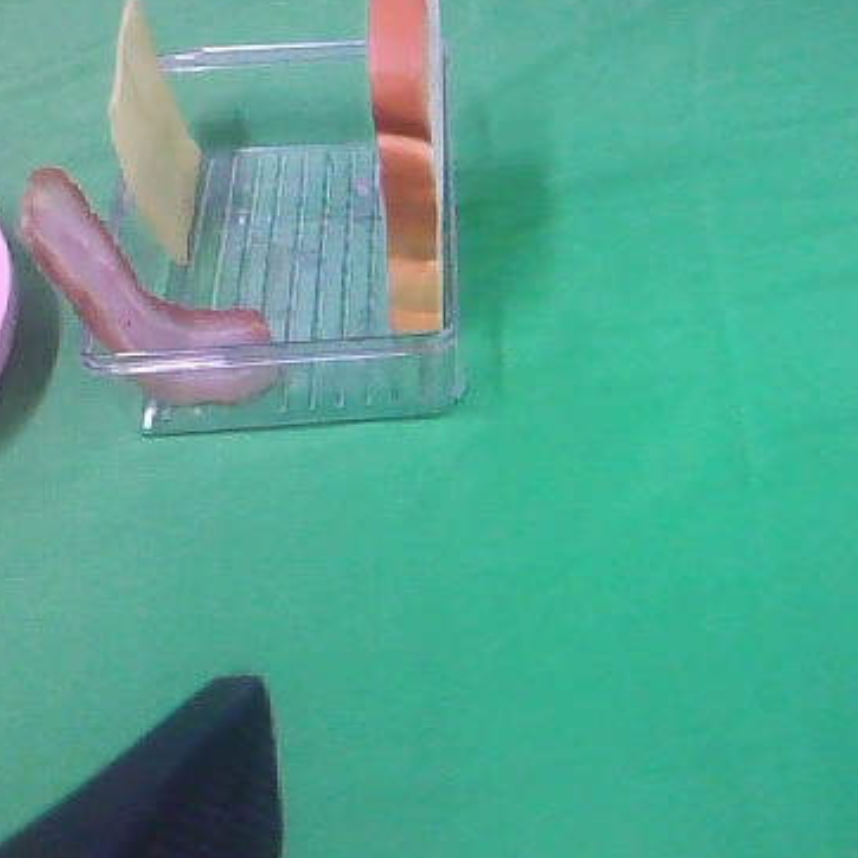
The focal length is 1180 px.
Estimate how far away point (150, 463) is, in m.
0.445
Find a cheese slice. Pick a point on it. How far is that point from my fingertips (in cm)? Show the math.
Where the fingertips would meet: at (595, 746), depth ≈ 12.0 cm
Cheese slice: at (157, 150), depth ≈ 50.6 cm
Ahead = object depth - fingertip depth = 50.6 - 12.0 = 38.6 cm
Right of the fingertips ≈ -18.5 cm
Down from the fingertips ≈ -15.4 cm
Total distance = √(ahead² + right² + down²) = √(38.6² + (-18.5)² + (-15.4)²) = 45.5 cm
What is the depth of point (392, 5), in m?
0.405
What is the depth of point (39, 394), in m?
0.466
